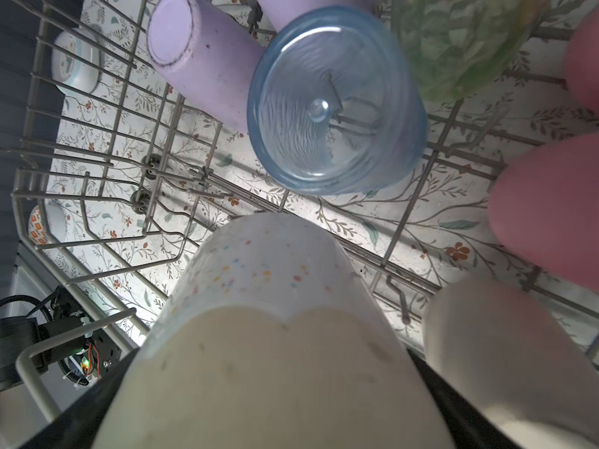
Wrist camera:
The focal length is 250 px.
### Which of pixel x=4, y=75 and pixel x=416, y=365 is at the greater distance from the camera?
pixel x=4, y=75

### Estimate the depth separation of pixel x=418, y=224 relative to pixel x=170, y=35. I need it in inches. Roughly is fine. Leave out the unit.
4

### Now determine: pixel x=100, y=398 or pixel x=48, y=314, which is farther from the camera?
pixel x=48, y=314

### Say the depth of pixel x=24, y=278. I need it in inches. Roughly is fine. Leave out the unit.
20

